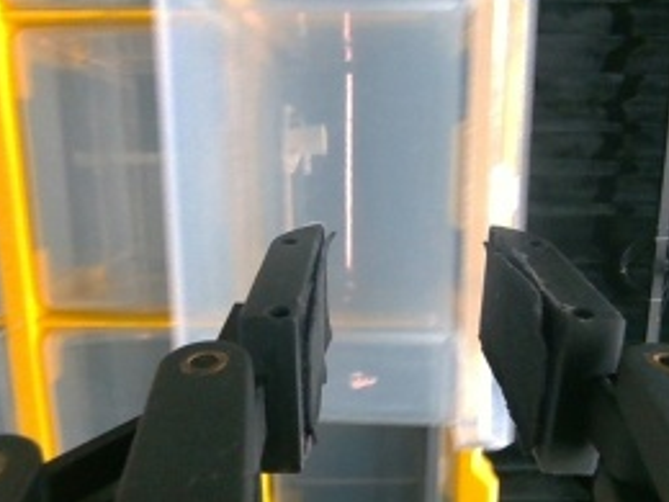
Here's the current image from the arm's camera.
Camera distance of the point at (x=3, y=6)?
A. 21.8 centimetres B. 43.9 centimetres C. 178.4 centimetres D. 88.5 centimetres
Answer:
A.
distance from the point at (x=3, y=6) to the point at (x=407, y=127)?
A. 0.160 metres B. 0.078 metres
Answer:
A.
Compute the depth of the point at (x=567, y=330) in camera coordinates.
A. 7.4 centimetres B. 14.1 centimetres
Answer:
A.
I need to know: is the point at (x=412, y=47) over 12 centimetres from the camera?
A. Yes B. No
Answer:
A.
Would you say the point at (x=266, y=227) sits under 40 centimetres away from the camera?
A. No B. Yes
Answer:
B.
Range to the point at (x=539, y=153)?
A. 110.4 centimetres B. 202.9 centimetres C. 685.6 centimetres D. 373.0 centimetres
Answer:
B.
